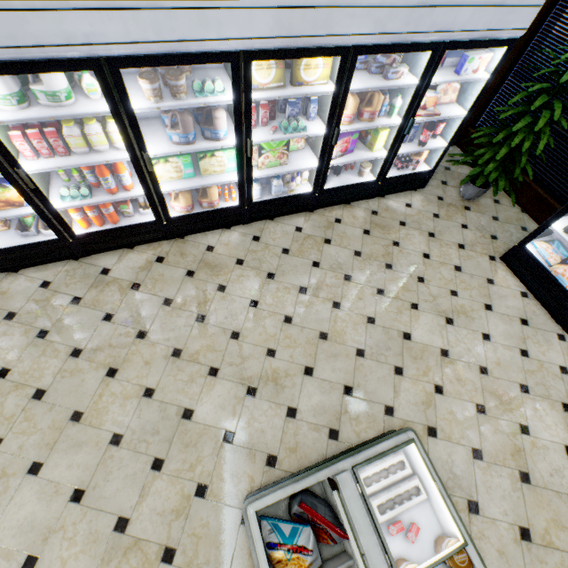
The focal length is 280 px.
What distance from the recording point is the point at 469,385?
3074 mm

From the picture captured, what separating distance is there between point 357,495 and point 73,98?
361 cm

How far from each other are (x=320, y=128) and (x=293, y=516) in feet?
11.7

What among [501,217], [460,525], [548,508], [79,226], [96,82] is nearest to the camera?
[460,525]

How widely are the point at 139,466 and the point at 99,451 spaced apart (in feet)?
1.25

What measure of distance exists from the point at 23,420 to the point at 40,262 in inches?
68.9

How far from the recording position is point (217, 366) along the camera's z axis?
2939 millimetres

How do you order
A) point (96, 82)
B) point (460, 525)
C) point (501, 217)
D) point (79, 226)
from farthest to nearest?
point (501, 217) → point (79, 226) → point (96, 82) → point (460, 525)

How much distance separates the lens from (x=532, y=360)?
3291 millimetres

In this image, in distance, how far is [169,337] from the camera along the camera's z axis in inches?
120

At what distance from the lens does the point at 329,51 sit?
8.21 ft

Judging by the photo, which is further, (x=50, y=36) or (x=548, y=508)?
(x=548, y=508)

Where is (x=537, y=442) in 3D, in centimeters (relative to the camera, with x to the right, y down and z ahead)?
(253, 158, 284)

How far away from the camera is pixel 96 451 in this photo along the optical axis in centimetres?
248

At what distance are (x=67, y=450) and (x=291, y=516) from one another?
202cm

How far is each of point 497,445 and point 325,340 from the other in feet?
6.34

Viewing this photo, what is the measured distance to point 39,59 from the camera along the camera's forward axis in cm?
193

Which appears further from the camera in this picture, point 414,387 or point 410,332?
point 410,332

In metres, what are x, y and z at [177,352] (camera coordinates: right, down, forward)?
(-1.11, 0.72, 2.98)

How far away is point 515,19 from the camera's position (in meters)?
2.82

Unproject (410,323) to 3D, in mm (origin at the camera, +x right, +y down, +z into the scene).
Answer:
(1515, 473, 3402)

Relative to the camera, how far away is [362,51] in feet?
8.52

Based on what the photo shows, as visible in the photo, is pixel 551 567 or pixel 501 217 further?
pixel 501 217
